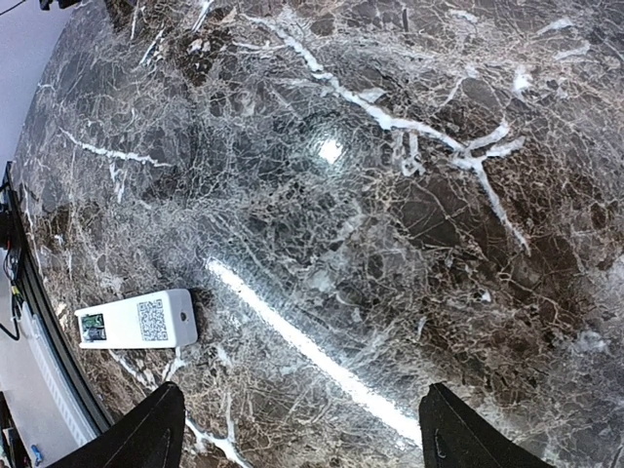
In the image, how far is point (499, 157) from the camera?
0.125m

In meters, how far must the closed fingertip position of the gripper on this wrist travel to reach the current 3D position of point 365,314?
0.065

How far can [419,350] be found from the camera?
137 millimetres

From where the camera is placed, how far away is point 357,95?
15.9 cm

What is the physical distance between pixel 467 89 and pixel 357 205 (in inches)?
3.05

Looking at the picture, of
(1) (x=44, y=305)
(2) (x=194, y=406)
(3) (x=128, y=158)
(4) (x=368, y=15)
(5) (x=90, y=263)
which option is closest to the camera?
(4) (x=368, y=15)

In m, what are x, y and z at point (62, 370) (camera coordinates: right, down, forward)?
(-0.290, 0.164, 0.309)

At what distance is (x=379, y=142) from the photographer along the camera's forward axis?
5.99 inches

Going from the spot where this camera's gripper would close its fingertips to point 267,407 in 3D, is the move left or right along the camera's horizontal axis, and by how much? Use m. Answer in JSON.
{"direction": "left", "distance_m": 0.020}

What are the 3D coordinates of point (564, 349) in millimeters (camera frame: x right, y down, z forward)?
(111, 49, 106)

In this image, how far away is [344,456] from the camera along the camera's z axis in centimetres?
14.9

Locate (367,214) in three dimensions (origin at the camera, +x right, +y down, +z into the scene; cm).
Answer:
(3.0, -1.0, 15.3)

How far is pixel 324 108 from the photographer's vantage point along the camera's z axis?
6.58 inches

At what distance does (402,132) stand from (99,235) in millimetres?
263

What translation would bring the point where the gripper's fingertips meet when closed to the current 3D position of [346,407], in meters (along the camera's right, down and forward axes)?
(0.021, 0.034, 0.057)

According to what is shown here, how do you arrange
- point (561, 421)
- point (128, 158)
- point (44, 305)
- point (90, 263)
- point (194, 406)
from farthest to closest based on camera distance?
point (44, 305) → point (90, 263) → point (128, 158) → point (194, 406) → point (561, 421)

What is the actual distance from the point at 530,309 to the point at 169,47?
311 millimetres

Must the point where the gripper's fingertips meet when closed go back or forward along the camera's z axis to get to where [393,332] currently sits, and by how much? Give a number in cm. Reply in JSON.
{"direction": "forward", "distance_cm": 5.0}

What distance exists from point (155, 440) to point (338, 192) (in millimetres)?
129

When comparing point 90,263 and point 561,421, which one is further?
point 90,263

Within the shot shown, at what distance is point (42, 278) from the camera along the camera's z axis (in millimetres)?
346

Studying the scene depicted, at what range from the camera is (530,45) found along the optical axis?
0.383 ft

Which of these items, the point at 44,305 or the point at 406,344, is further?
the point at 44,305

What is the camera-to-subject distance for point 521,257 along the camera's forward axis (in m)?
0.119

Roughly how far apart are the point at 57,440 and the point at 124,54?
1.704 ft

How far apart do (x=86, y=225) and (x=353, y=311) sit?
27.2 cm

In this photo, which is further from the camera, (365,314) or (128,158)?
(128,158)
